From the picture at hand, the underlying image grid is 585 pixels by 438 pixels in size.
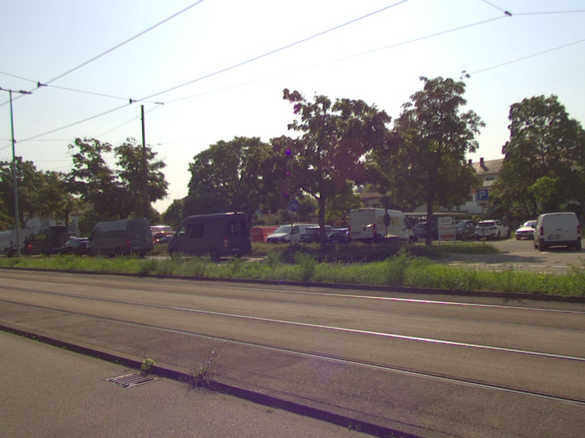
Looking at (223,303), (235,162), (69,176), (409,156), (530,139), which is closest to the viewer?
(223,303)

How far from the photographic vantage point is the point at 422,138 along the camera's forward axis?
2897 cm

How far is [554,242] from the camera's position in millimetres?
23915

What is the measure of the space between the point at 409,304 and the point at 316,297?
2402 mm

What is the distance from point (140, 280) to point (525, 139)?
46391 mm

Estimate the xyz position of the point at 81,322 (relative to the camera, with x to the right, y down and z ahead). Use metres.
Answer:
(-4.13, 1.98, 9.67)

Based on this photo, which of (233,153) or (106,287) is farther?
(233,153)

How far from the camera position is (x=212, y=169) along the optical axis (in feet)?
234

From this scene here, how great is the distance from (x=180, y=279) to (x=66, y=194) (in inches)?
1010

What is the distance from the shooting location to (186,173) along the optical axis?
224 feet

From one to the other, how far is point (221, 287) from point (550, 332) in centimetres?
964

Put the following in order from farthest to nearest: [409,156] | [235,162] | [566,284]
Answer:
[235,162]
[409,156]
[566,284]

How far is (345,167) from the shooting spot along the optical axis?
2545 centimetres

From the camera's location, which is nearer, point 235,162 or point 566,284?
point 566,284

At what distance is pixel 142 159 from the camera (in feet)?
123

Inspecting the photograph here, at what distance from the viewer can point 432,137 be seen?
29.3 meters

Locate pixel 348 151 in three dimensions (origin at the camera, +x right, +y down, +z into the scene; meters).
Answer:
(2.73, -3.23, 24.98)

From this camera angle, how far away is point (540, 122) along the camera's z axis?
52.3m

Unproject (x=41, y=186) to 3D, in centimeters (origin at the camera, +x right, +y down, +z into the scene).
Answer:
(-2278, -288, 4505)

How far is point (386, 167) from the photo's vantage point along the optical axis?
29661 mm

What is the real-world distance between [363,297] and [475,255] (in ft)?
52.4

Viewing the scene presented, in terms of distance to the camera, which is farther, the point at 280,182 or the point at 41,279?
the point at 280,182

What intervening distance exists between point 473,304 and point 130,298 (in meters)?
8.53
